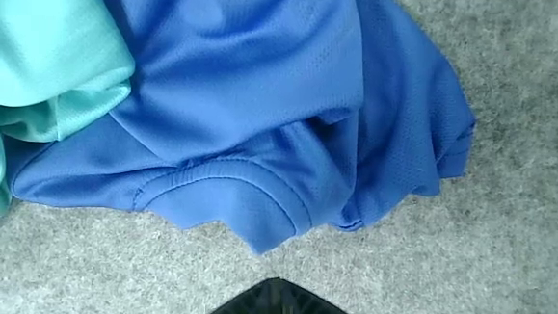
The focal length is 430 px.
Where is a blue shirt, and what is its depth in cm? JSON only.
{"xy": [280, 111], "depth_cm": 14.7}
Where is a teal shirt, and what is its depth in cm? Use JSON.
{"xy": [48, 63], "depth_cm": 14.1}
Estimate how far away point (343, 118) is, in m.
0.15
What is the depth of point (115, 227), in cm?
21.0
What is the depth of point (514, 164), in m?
0.18
